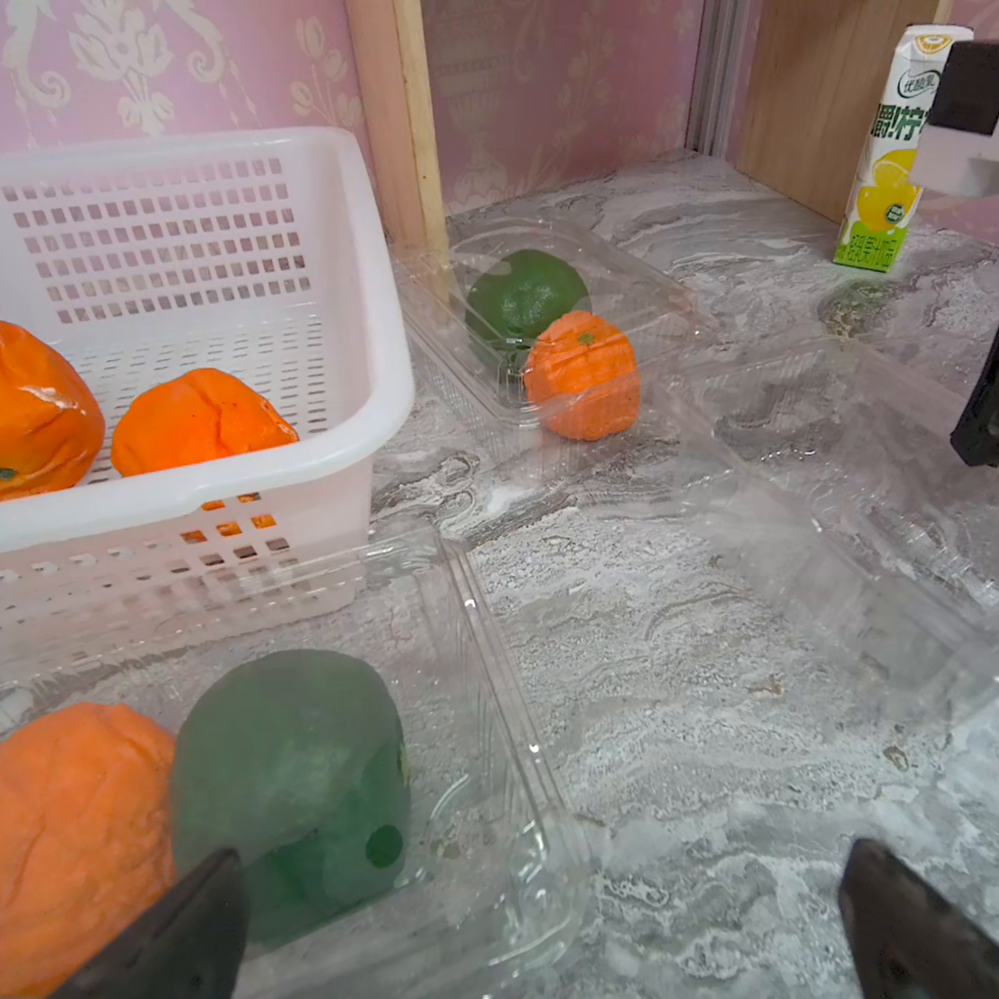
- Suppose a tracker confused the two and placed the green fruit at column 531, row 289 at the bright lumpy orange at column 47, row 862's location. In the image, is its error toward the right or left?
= left
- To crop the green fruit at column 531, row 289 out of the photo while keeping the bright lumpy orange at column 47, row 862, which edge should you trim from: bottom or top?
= top
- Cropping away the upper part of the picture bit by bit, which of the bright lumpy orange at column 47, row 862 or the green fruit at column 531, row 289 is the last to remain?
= the bright lumpy orange
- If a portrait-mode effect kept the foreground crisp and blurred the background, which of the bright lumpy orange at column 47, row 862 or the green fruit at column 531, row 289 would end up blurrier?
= the green fruit
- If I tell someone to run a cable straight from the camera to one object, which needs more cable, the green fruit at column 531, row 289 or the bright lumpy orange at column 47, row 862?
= the green fruit
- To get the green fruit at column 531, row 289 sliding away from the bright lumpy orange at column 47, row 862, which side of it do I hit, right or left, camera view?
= left
